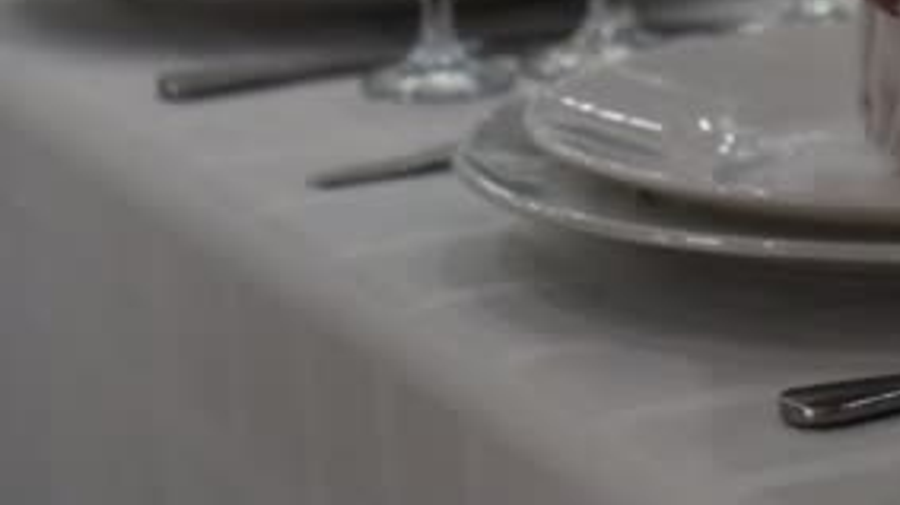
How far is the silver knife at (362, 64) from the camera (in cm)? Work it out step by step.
Opposite edges: (155, 86), (736, 27)
Actual size across the line of sight ≈ 18.2 cm
Size in pixels = √((736 − 155)² + (86 − 27)²) = 584 px
Focal length ≈ 6150 px
Depth = focal length × actual size / size in pixels = 6150 × 18.2 / 584 = 191.7 cm
